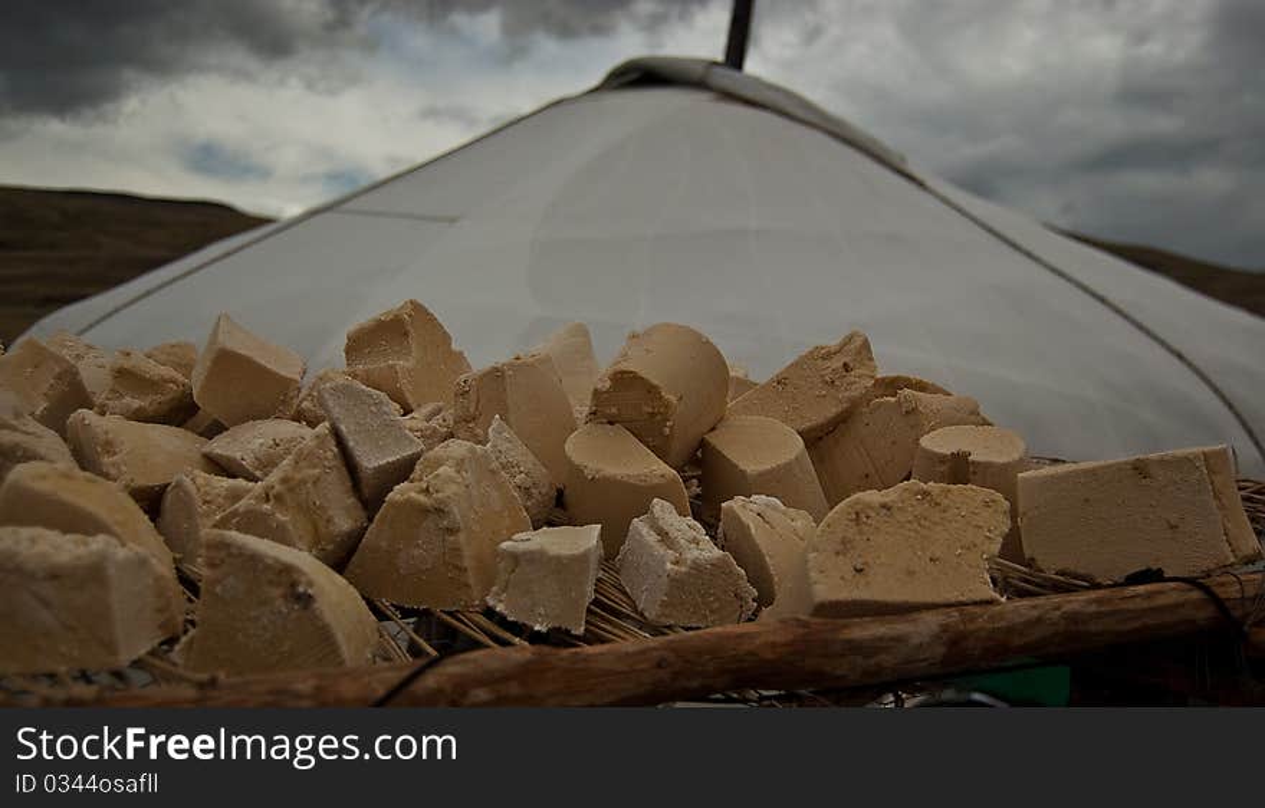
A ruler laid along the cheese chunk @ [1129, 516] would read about 124mm.
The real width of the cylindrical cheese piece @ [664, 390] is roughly 71mm.
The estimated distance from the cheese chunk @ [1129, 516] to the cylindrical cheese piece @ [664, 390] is 270mm.
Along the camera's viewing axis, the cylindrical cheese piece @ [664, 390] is 909mm out.
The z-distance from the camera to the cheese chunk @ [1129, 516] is 861mm.
